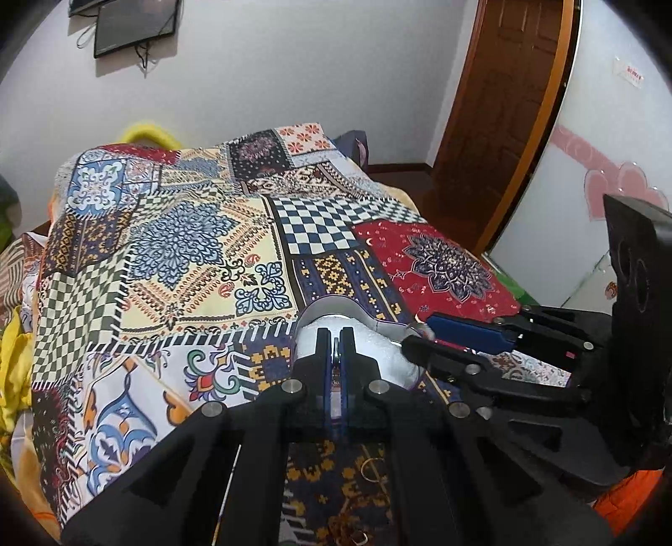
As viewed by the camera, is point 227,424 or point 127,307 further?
point 127,307

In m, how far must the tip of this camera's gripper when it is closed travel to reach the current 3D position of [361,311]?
0.07

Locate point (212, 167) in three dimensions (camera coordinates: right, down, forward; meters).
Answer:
(-0.300, -0.249, 0.537)

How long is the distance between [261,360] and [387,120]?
1777 millimetres

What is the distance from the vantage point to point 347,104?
1305 mm

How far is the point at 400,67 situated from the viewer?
4.074 ft

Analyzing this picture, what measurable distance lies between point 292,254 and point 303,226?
0.05 meters

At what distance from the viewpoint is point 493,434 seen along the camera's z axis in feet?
0.17

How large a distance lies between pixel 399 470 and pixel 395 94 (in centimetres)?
184.7

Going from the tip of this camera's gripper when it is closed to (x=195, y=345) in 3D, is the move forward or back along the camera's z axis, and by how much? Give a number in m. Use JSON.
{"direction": "forward", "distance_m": 0.047}

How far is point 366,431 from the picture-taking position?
65 millimetres

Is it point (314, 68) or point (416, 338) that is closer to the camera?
point (416, 338)

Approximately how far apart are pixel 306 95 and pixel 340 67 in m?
0.26

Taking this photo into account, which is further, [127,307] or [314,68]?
[314,68]

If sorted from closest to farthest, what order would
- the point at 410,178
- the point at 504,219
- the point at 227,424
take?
the point at 227,424 → the point at 504,219 → the point at 410,178

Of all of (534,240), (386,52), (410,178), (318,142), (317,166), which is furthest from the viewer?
(410,178)

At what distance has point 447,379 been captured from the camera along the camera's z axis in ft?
0.36

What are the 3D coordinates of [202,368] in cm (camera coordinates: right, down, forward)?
(-10.3, 7.5, 17.0)

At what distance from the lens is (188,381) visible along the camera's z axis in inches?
6.12

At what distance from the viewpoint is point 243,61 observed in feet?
2.82

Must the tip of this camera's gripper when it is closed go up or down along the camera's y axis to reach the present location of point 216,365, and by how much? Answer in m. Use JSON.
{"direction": "down", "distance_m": 0.039}

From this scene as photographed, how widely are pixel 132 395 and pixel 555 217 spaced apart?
1.29 metres

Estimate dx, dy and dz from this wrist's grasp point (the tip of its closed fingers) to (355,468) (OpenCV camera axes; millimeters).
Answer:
(13, 99, 6)

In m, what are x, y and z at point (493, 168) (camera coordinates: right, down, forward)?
(1.099, -0.717, 1.468)

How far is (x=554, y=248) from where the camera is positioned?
2.693ft

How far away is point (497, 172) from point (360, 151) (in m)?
1.00

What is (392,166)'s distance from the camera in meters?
1.88
